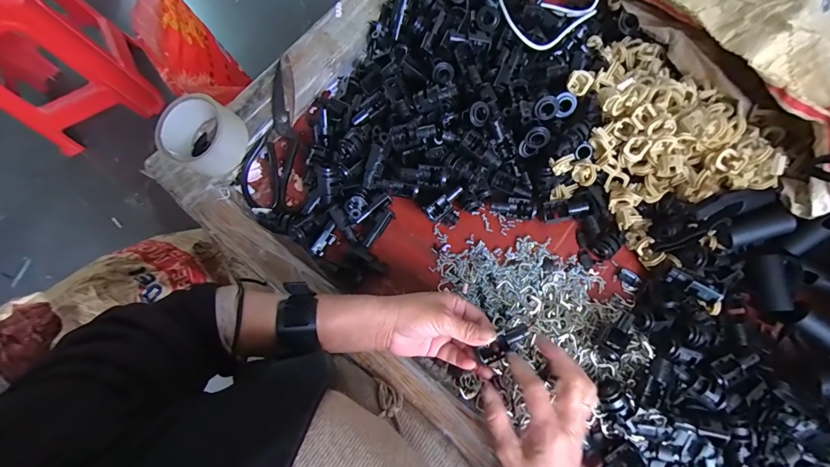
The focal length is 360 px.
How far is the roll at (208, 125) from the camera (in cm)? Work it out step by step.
Opposite edges: (161, 113), (243, 159)
Real size across the line of sight: about 11.4 cm
Apparent size = sqrt((243 - 161)^2 + (159 - 113)^2) = 94 px
Distance from the camera = focal length * real size / apparent size = 360 * 11.4 / 94 = 43.7 cm
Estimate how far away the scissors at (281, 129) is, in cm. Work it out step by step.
Opposite edges: (283, 55), (269, 209)
Real size across the line of sight: about 19.6 cm
Apparent size = sqrt((283 - 269)^2 + (209 - 55)^2) = 155 px
Distance from the camera = focal length * real size / apparent size = 360 * 19.6 / 155 = 45.5 cm
